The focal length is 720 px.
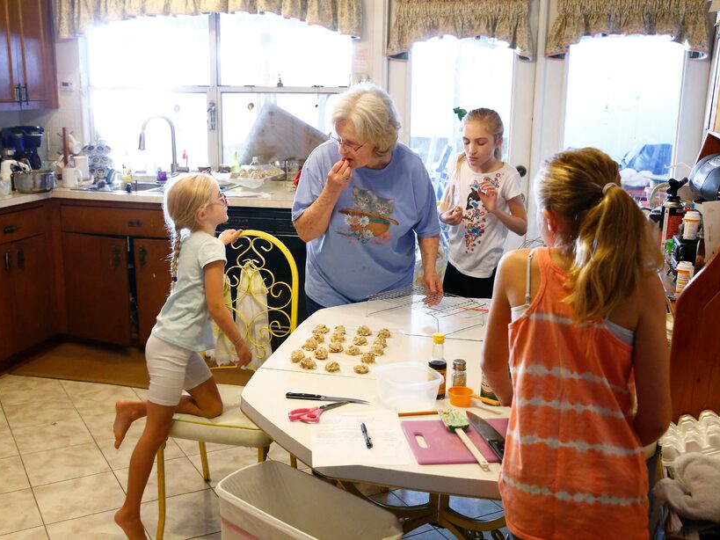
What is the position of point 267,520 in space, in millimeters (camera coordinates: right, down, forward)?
(-188, 508, 1454)

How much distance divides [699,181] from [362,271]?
1.28 metres

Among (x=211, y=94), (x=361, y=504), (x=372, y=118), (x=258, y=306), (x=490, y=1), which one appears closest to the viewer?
(x=361, y=504)

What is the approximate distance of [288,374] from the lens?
1.79m

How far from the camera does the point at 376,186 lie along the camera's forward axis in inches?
90.7

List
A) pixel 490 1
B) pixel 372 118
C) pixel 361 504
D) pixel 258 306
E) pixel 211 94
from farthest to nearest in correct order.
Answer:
pixel 211 94, pixel 490 1, pixel 258 306, pixel 372 118, pixel 361 504

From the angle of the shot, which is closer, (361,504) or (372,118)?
(361,504)

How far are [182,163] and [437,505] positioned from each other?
3.06 m

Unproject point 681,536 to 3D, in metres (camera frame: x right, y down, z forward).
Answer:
(0.64, 0.53, 1.41)

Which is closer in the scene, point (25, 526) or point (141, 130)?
point (25, 526)

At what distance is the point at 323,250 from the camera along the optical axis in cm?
234

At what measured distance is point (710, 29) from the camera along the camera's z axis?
3.40m

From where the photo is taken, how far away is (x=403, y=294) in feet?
8.02

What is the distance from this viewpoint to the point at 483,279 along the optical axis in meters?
2.98

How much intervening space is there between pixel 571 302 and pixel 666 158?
289cm

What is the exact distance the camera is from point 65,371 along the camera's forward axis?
375 cm

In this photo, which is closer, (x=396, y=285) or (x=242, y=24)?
(x=396, y=285)

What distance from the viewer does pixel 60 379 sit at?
3.66 m

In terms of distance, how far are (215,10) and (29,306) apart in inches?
74.7

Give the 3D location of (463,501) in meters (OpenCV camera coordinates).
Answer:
(0.38, 0.84, 2.59)

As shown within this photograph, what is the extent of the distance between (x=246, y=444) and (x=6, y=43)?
298 cm

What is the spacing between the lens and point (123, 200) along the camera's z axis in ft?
12.4

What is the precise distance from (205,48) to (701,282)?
3285mm
